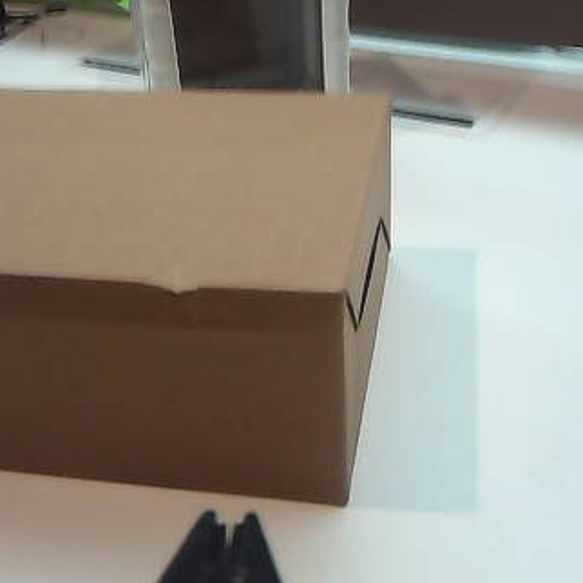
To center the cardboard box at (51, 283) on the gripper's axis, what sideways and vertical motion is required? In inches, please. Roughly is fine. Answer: left by 3; down by 3
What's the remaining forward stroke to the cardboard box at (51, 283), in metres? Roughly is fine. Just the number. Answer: 0.15
